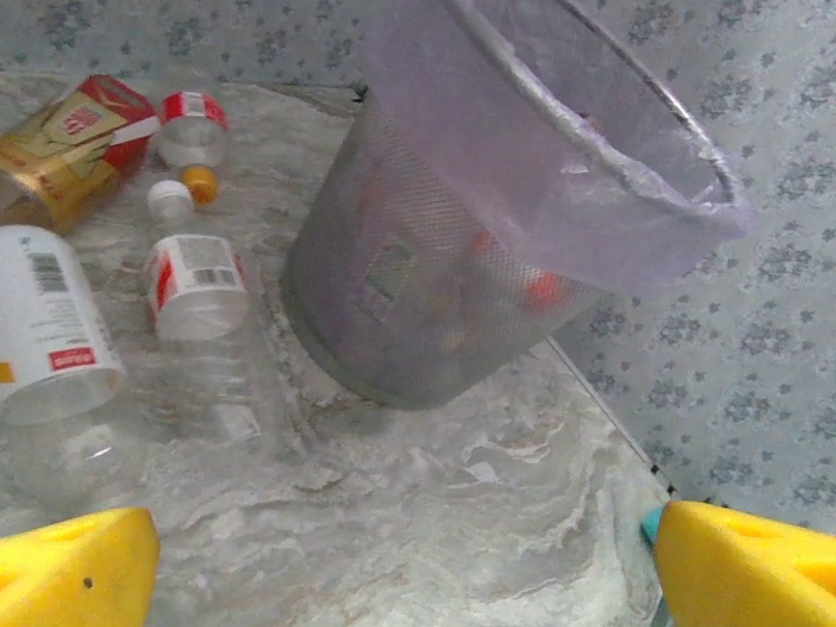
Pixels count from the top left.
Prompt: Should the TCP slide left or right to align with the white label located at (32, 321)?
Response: left

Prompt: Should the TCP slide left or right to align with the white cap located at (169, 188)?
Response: left

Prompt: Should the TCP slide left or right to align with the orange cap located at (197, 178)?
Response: left

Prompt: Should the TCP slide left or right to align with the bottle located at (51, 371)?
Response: left

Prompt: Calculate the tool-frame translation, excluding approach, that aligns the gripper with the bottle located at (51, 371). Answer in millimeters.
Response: left 180 millimeters; down 68 millimeters

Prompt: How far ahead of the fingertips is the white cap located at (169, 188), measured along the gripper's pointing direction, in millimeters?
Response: approximately 356 millimeters

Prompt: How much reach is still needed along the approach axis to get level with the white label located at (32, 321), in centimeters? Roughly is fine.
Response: approximately 19 centimeters

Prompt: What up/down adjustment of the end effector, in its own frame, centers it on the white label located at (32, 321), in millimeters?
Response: down 48 millimeters

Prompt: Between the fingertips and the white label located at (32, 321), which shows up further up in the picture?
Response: the white label located at (32, 321)

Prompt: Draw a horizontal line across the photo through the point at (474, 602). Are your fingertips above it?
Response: yes

